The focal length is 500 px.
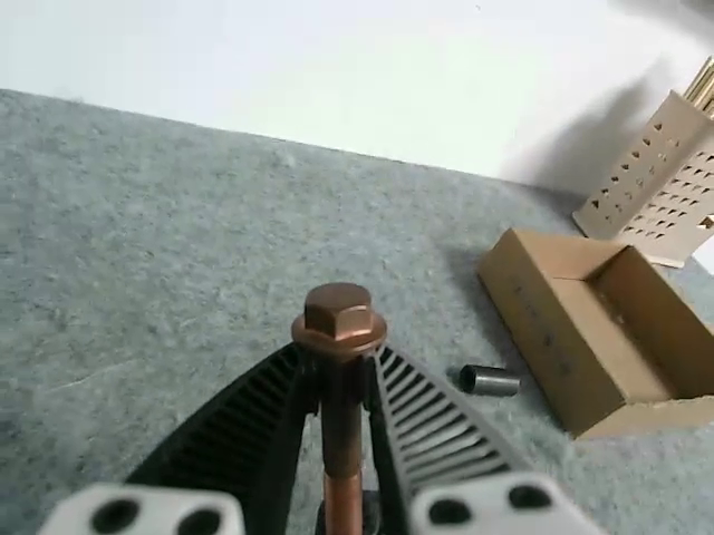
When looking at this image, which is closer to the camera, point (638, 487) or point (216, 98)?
point (638, 487)

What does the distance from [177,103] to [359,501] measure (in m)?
0.36

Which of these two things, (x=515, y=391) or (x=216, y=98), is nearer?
(x=515, y=391)

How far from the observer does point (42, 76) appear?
1.184 ft

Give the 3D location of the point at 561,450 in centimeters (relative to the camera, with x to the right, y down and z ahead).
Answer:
(12.7, 11.4, 31.4)

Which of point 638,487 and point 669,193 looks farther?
point 669,193

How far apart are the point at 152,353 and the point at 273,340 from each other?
66mm

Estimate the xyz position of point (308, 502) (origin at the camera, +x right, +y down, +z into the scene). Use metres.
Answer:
(-0.022, 0.108, 0.231)

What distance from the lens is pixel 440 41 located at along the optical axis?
17.14 inches

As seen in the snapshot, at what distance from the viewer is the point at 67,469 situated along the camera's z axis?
0.20 metres

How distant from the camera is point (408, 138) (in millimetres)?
498

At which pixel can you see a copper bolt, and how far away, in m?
[338, 367], 0.112 m

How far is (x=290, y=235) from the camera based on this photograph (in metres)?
0.36

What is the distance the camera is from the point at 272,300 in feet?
1.02

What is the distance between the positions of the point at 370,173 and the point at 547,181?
0.834 ft

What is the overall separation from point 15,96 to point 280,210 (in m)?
0.20

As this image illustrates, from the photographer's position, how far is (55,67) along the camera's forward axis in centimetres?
35.9

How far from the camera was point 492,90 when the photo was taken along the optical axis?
0.49 meters

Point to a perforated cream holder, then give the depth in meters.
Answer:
(665, 185), 0.502 meters
